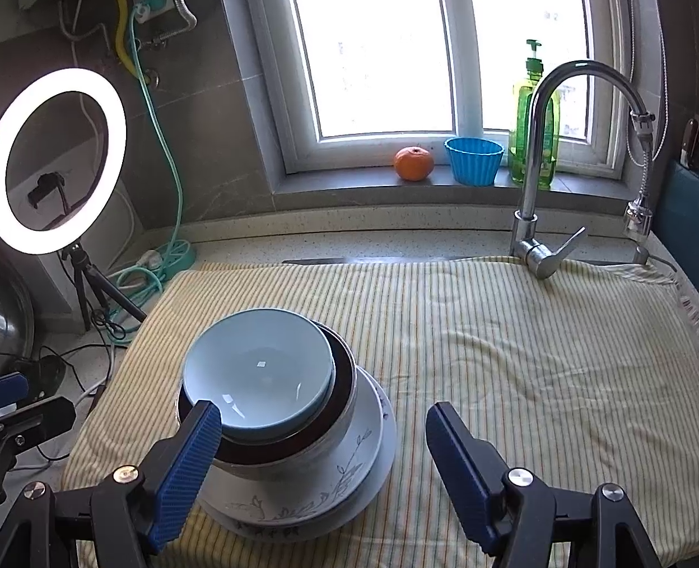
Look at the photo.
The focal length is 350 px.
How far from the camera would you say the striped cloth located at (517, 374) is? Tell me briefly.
About 0.332 m from the camera.
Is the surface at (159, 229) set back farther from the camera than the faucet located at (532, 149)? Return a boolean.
true
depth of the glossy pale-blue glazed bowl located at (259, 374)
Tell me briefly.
Depth: 0.229 m.
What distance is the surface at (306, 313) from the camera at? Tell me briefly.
Depth: 0.444 m.
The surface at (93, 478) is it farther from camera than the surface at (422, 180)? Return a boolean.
false
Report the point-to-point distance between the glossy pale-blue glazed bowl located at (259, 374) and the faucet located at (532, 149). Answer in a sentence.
I get 0.422 m.
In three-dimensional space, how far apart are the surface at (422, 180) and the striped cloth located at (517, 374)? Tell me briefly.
approx 0.410 m
